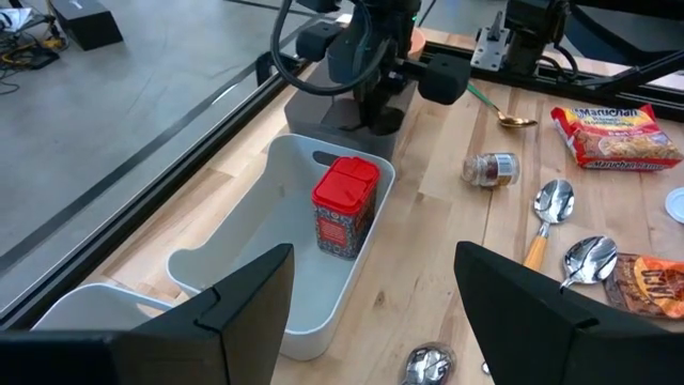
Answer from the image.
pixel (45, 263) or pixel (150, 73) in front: pixel (45, 263)
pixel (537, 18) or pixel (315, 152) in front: pixel (315, 152)
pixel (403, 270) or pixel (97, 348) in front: pixel (97, 348)
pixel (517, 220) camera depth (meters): 0.406
